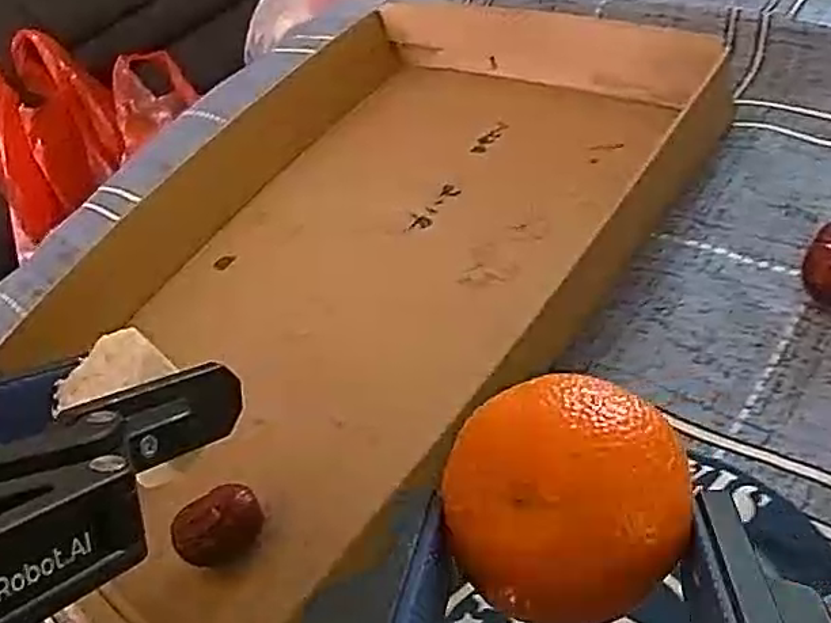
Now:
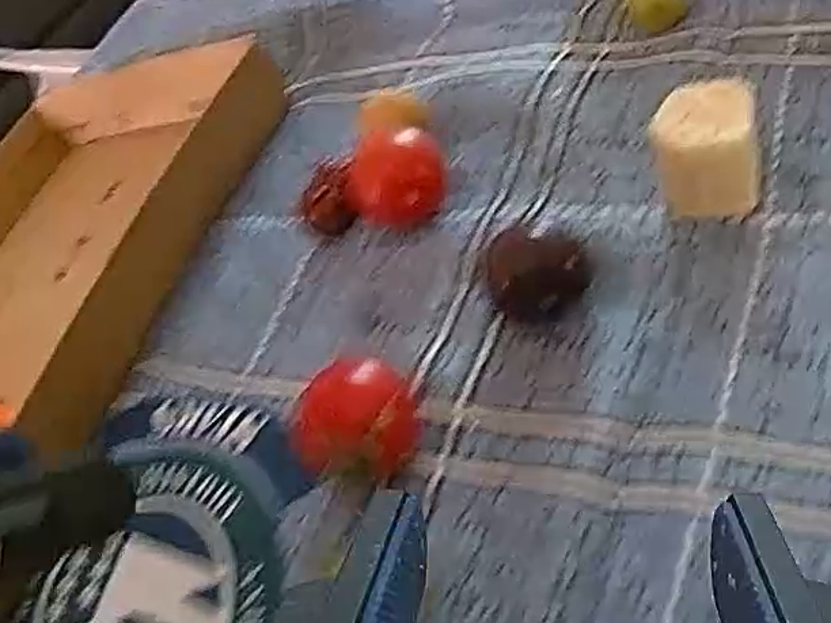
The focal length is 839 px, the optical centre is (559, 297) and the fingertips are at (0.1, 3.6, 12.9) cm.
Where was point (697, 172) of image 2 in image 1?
out of view
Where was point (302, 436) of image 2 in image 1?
out of view
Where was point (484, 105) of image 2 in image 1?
out of view
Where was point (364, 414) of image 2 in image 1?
out of view
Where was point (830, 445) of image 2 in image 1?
out of view
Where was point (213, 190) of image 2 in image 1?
[660, 199]
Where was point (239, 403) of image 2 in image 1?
[725, 470]
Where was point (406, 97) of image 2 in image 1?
out of view
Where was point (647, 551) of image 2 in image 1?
out of view
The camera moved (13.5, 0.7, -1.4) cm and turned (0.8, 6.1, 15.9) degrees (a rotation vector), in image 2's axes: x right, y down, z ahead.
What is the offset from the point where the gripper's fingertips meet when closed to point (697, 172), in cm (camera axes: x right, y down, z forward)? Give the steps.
Same point in image 1: out of view, so can't triangulate
Depth by eye ~ 21.8 cm
Right of the camera = (x - centre x) * depth / focal length = (697 - 559) * 21.8 / 839 = 3.6 cm
Down from the camera = (y - centre y) * depth / focal length = (172 - 297) * 21.8 / 839 = -3.2 cm
From the fingertips = (right, down, depth) - fingertips = (3.6, -3.2, 21.8) - (0.1, 3.6, 12.9) = (3.5, -6.8, 8.9) cm
If I closed now, would that point be between the fingertips? no
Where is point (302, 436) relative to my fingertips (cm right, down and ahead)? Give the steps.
Same point in image 1: out of view, so can't triangulate
Depth by eye ~ 20.2 cm
Right of the camera ~ -6.5 cm
Down from the camera ~ 3.5 cm
From the fingertips = (right, down, depth) - fingertips = (-6.5, 3.5, 20.2) - (0.1, 3.6, 12.9) = (-6.6, -0.1, 7.3) cm
If I closed now, would that point be between the fingertips? no
